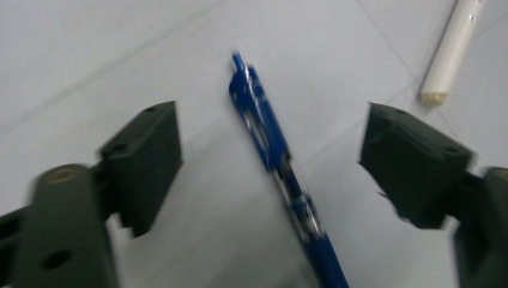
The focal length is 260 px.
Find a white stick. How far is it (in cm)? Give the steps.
Location: (463, 23)
Edge pixels: (440, 46), (463, 56)
Apparent span = √((463 − 440)² + (56 − 46)²) = 25 px
Real span ≈ 1.3 cm
Depth = focal length × real span ÷ apparent span = 260 × 1.3 ÷ 25 = 13.5 cm
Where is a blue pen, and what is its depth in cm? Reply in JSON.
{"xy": [249, 99], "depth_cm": 12.7}
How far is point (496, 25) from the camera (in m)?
0.149
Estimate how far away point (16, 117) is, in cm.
11.7
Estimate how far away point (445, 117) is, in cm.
14.0
